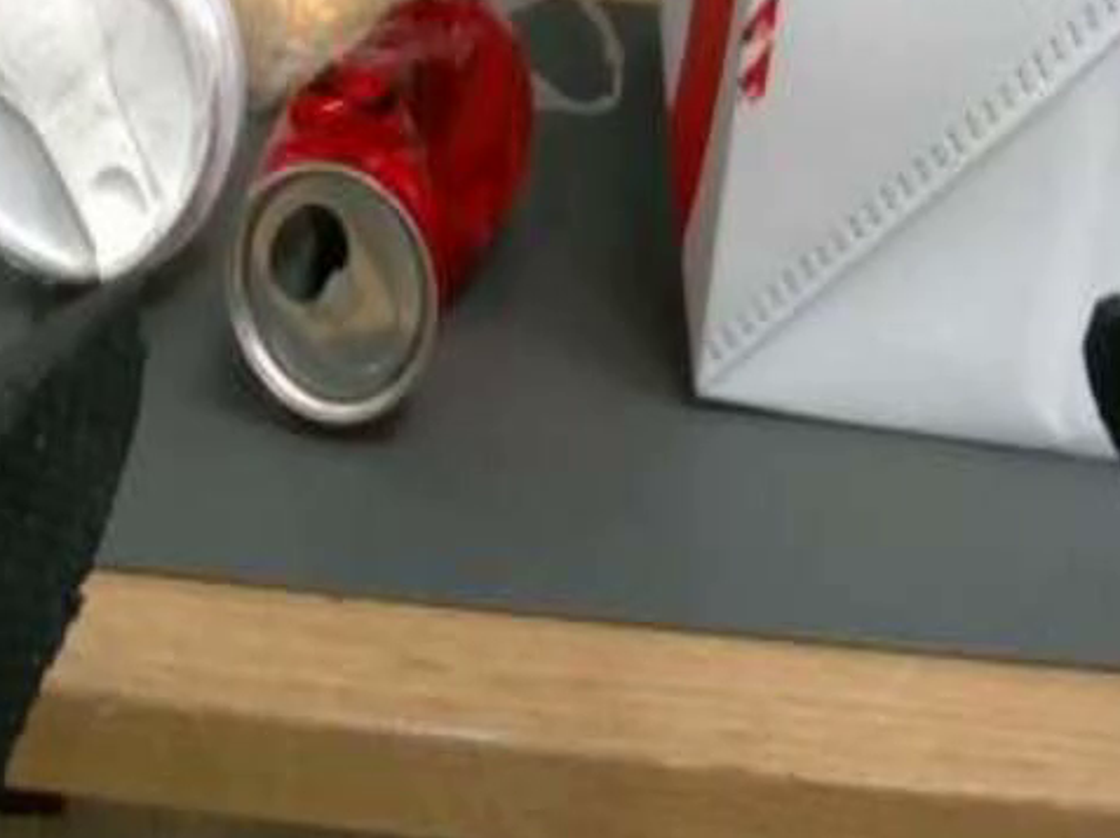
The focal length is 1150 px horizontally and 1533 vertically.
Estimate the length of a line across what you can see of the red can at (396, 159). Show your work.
Physical size ≈ 13.3 cm
Edge pixels: (271, 393), (482, 1)
Size in the image = √((482 − 271)² + (393 − 1)²) = 445 px
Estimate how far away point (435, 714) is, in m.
0.23
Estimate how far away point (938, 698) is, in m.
0.24
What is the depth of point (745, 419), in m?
0.31
